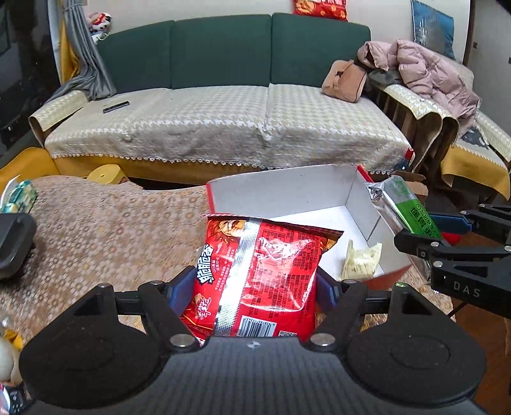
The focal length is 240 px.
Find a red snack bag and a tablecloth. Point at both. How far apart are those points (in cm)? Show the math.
Red snack bag: pixel (259, 281), depth ≈ 12.8 cm
Tablecloth: pixel (105, 230), depth ≈ 43.2 cm
Offset across the image ≈ 31.2 cm
Depth offset = 43.2 − 12.8 = 30.4 cm
Straight-line distance = √(offset across the image² + depth offset²) = √(31.2² + 30.4²) = 43.6 cm
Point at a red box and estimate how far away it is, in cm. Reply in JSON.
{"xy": [287, 198], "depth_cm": 43.1}
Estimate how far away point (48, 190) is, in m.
0.529
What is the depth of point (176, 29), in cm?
110.9
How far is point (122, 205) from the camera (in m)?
0.484
